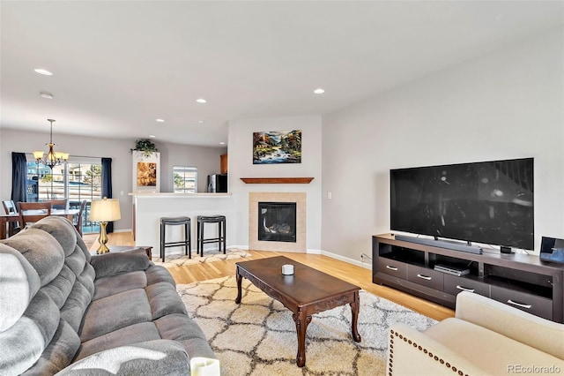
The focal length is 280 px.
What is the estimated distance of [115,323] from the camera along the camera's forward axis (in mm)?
1546

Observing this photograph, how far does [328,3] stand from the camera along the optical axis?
2.06 metres

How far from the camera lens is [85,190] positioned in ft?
23.6

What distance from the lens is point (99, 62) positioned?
2971 millimetres

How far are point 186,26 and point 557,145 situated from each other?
3294mm

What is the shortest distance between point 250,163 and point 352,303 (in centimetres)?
375

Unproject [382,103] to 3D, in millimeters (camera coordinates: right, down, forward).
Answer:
(1421, -1185, 3928)

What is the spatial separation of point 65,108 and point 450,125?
5.71 meters

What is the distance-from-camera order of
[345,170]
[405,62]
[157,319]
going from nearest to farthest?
[157,319] < [405,62] < [345,170]

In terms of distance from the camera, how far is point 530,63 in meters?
2.54

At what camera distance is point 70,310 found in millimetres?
1521

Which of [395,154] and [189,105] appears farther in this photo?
[189,105]

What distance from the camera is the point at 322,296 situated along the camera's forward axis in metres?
1.96

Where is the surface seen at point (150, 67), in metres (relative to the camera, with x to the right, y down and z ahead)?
(-1.47, -1.34, 3.11)

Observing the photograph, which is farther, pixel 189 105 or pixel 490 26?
pixel 189 105

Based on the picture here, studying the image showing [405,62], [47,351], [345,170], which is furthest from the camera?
[345,170]

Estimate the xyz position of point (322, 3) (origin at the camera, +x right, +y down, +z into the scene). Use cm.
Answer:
(30, -136, 206)

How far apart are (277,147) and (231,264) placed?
2263 millimetres

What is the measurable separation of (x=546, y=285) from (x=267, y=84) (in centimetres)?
353

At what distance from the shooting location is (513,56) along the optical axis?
8.70 feet

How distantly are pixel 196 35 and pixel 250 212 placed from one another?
3438mm

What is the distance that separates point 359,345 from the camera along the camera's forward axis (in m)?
2.05
